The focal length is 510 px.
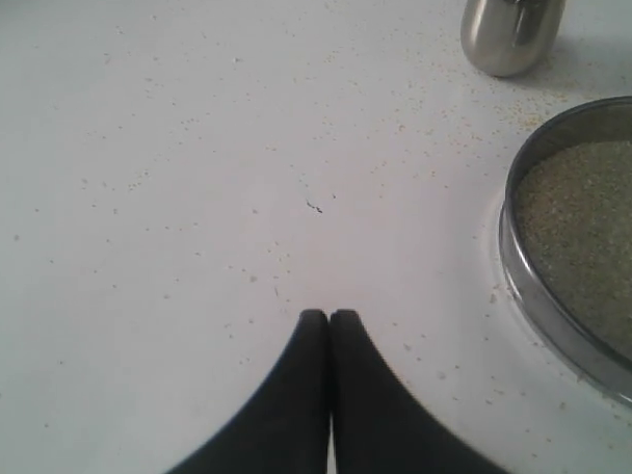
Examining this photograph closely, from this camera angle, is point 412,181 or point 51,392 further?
point 412,181

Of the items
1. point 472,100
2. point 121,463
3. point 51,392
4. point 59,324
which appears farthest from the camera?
point 472,100

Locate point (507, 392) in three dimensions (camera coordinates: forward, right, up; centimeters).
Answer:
(28.5, 10.4, -8.4)

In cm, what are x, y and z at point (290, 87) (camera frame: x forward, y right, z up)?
(43.3, -2.2, 12.8)

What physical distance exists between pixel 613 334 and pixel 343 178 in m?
0.195

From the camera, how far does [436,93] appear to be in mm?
420

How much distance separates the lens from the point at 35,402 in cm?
29.5

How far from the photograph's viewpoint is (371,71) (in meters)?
0.439

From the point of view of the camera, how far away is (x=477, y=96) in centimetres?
41.5

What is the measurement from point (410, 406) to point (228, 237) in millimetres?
282

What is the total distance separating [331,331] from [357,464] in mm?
41

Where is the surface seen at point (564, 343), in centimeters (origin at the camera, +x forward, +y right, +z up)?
(27.2, 13.0, -5.6)

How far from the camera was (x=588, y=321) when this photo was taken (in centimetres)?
30.0

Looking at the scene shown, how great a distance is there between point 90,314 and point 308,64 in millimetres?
271

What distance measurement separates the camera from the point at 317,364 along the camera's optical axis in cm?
9.2

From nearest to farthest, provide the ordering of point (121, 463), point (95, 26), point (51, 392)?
point (121, 463) → point (51, 392) → point (95, 26)

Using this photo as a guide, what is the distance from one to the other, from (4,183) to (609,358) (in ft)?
1.342

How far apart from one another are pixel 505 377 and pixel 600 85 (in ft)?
0.880

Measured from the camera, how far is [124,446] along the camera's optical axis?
28.0 cm

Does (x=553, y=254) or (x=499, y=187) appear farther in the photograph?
(x=499, y=187)

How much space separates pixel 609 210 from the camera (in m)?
0.338

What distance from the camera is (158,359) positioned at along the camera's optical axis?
0.305 metres

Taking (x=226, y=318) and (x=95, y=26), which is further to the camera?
(x=95, y=26)
